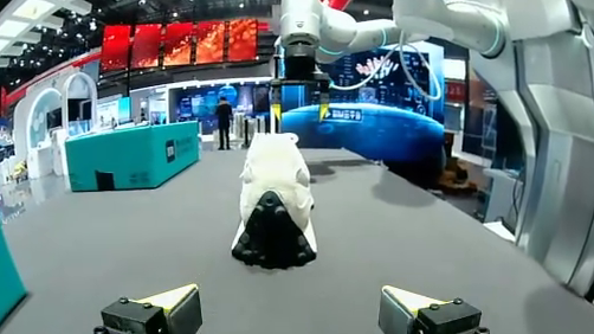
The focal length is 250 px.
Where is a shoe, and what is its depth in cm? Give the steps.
Location: (275, 237)
Edges: (240, 201), (312, 201)
Span in the image = 312 - 240 = 72 px
Physical span ≈ 7.2 cm
Distance from the camera = focal length · physical span / span in the image = 250 · 7.2 / 72 = 25.0 cm
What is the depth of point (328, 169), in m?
0.70
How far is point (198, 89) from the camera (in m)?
5.46
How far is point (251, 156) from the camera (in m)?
0.24
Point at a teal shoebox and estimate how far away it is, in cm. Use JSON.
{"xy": [140, 156], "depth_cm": 47.7}
